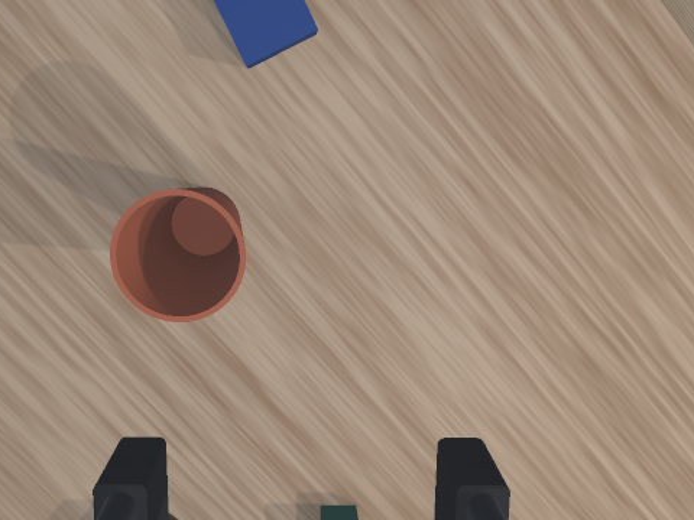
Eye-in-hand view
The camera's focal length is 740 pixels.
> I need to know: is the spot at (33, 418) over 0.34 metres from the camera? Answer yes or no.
yes
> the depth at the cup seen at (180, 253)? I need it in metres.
Depth: 0.451 metres.
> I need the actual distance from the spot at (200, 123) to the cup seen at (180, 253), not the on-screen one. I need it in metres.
About 0.082 metres.
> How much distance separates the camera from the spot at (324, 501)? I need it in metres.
Roughly 0.509 metres from the viewpoint.
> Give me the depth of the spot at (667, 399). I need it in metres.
0.513 metres from the camera.
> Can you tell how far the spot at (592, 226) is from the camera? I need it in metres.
Somewhere near 0.485 metres.
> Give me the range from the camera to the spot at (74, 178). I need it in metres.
0.453 metres from the camera.
